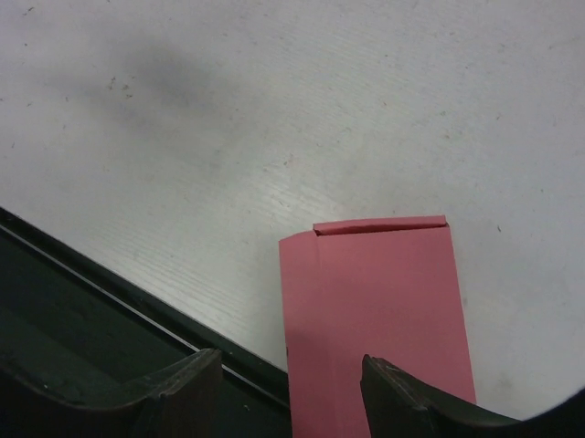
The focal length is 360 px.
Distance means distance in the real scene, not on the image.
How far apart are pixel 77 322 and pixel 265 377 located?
0.430 ft

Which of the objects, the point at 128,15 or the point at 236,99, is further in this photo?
the point at 128,15

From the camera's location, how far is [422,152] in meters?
0.24

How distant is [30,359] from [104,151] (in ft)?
0.49

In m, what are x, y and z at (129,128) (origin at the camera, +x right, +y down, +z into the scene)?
(-0.119, -0.066, 0.263)

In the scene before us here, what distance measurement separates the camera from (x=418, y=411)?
8.2cm

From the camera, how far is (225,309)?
233mm

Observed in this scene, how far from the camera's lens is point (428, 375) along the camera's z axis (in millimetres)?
189

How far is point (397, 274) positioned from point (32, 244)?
24.8 cm

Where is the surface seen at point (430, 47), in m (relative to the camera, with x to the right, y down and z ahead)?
(0.102, -0.124, 0.260)

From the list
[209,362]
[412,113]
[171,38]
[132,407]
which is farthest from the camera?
[171,38]

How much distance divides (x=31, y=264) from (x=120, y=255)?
0.212 ft

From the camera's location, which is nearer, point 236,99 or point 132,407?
point 132,407

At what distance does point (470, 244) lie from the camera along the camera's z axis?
0.756ft

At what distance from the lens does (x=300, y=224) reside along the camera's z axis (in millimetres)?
241

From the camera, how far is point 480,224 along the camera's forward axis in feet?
0.76

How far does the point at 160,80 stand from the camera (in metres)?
0.27

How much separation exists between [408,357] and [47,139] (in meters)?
0.29

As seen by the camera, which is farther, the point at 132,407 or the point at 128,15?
the point at 128,15

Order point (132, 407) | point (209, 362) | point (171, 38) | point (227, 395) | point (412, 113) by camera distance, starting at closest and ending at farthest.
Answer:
1. point (132, 407)
2. point (209, 362)
3. point (227, 395)
4. point (412, 113)
5. point (171, 38)

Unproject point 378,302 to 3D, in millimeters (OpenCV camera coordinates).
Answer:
(49, 47, 198)

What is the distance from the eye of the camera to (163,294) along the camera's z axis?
0.780ft

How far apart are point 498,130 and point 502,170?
2.8cm
